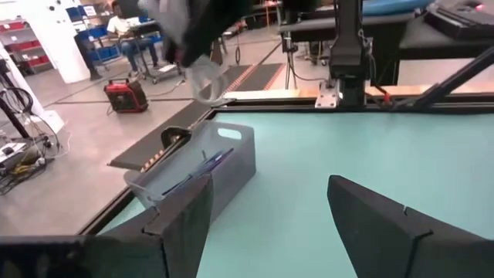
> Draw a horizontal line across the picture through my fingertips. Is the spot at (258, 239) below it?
yes
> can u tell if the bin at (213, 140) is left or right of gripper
left
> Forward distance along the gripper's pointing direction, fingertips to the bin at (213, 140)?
approximately 38.8 cm
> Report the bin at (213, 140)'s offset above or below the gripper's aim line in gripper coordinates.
11.7 cm down
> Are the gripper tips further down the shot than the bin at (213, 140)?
yes
